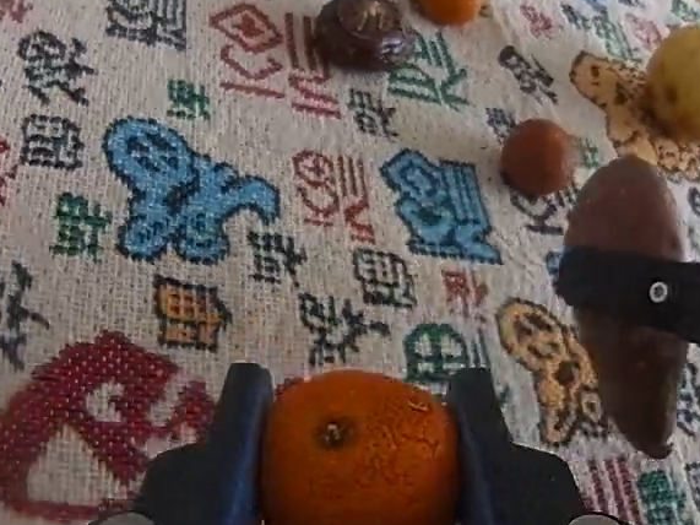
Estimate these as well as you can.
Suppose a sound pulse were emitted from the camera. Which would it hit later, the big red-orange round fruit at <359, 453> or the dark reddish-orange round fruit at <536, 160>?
The dark reddish-orange round fruit
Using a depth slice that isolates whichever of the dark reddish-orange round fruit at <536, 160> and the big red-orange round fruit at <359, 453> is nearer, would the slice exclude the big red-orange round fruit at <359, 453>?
No
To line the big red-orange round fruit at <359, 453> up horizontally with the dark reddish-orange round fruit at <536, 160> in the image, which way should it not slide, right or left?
Left
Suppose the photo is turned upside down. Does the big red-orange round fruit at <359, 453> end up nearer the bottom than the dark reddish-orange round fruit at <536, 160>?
No
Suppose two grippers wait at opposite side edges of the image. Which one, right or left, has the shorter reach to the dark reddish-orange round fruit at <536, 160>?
Right
